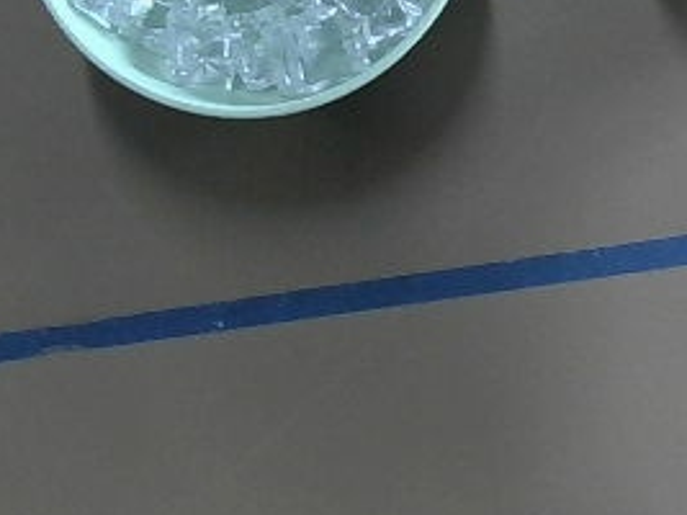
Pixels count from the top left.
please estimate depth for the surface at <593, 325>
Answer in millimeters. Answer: 385 millimeters
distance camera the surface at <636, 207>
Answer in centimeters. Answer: 38.0 centimeters
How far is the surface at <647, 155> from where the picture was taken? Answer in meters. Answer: 0.379 meters
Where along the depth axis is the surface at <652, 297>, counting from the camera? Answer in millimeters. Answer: 381 millimeters
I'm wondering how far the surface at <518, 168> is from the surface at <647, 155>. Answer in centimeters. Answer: 4.2 centimeters
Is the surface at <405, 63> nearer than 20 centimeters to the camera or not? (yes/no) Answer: no
